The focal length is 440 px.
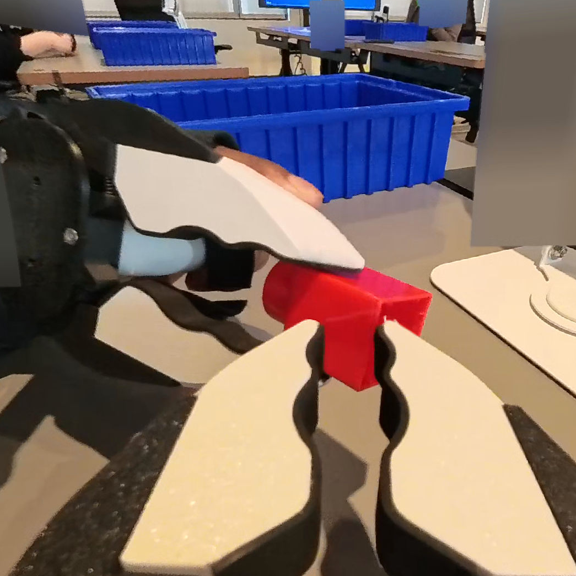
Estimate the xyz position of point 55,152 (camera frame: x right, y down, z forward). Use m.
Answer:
(-0.079, -0.045, 0.178)

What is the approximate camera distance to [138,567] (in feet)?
0.201

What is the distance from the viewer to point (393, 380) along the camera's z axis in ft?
0.322

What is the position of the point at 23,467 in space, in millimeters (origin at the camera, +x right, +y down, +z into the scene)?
(-134, 95, 239)

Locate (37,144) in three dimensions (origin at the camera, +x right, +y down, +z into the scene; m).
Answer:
(-0.086, -0.048, 0.181)

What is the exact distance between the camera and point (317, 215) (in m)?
0.150

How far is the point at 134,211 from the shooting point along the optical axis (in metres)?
0.171

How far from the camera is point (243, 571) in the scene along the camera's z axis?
0.062 m

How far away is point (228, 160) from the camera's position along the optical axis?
0.515 feet

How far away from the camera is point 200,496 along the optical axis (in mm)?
72

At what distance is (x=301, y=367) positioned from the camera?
0.104 meters

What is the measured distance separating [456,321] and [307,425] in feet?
0.862

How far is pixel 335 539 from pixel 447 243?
13.49 inches

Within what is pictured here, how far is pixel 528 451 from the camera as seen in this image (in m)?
0.075
